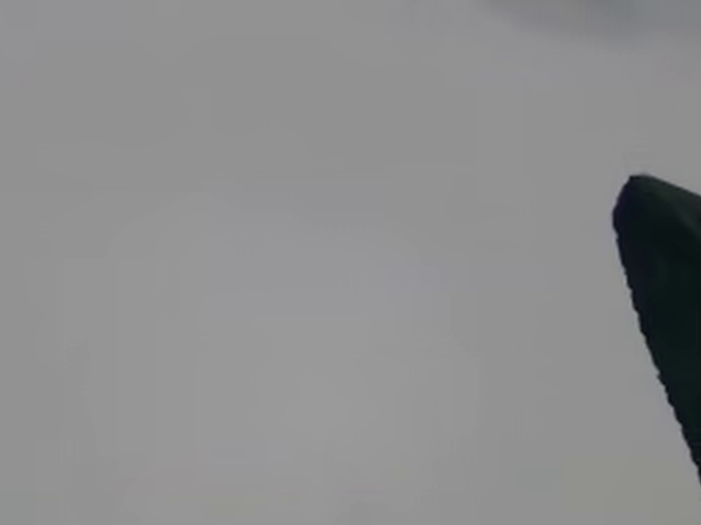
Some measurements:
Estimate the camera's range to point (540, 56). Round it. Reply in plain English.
Along the camera's viewing axis, point (540, 56) is 44 centimetres out.
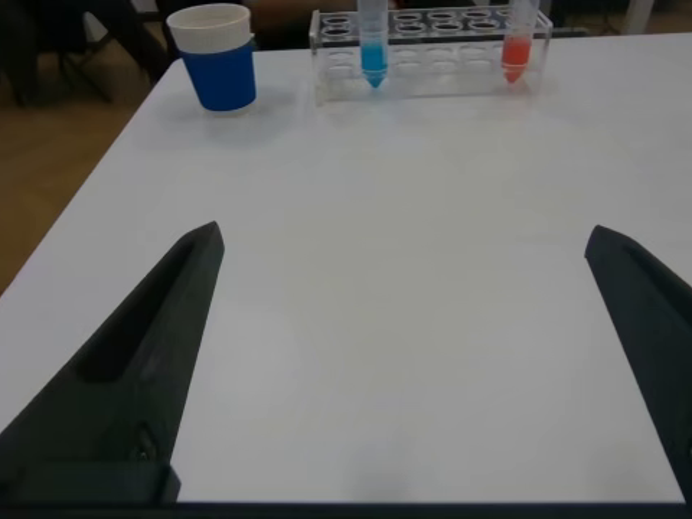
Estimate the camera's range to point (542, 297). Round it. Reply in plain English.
Along the camera's viewing axis, point (542, 297) is 28 centimetres out.
